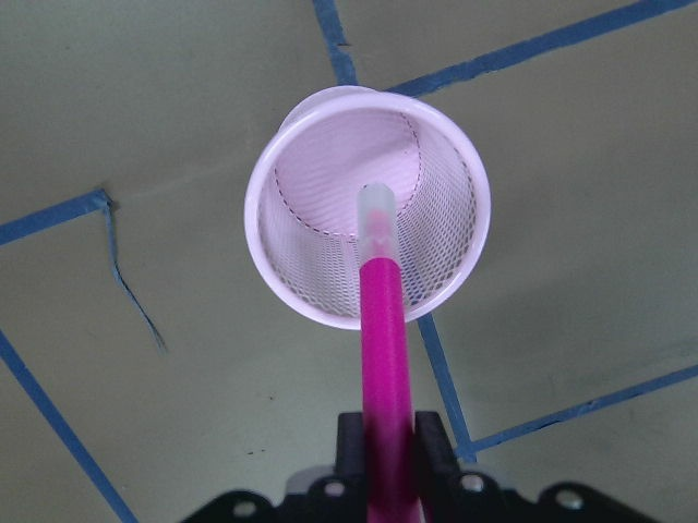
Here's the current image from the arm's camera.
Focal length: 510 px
Prompt: Which way and how far, horizontally and vertically, to line the fingers up with the pink pen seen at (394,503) in centimeters?
Response: right 0.0 centimetres; down 0.6 centimetres

